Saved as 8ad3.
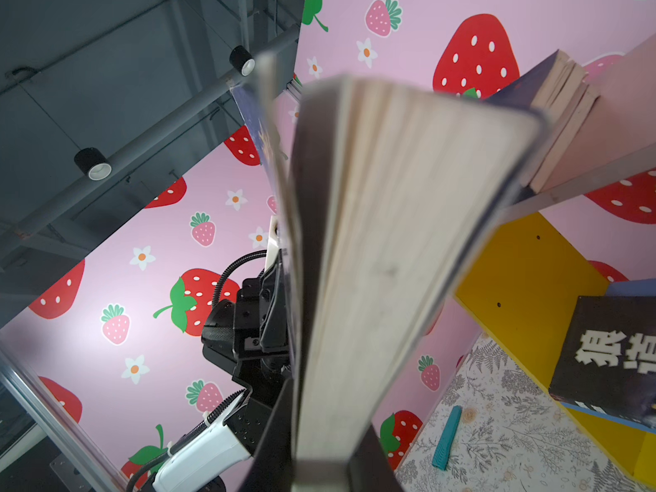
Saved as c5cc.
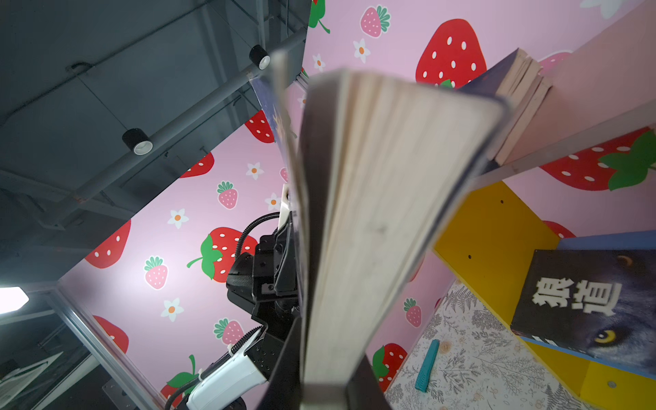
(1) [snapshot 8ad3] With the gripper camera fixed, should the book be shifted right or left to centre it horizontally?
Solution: Left
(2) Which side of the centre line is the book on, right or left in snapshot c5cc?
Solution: Right
